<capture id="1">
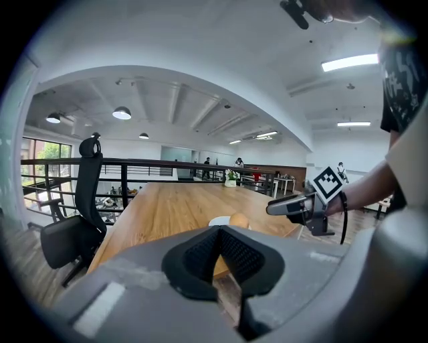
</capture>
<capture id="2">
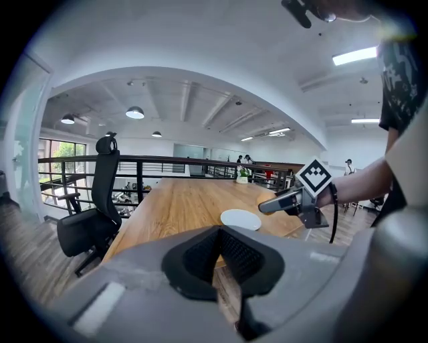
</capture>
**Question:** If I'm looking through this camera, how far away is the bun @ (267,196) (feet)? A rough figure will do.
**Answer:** 1 foot.

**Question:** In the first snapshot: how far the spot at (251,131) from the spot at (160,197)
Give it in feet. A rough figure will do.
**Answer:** 18 feet.

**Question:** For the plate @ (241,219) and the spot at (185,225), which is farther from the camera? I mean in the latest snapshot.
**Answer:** The plate @ (241,219).

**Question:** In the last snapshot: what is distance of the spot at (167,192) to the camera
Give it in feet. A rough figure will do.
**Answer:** 2 feet.

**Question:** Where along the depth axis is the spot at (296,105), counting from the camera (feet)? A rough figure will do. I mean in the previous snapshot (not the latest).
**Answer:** 8 feet.

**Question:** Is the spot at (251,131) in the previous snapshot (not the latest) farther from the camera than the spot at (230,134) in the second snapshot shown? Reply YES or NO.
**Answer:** NO.

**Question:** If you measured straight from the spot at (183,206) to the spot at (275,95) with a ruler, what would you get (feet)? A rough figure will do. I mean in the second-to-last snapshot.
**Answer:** 9 feet.

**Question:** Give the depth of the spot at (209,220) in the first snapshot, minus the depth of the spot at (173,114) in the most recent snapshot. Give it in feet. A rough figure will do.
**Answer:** -15 feet.

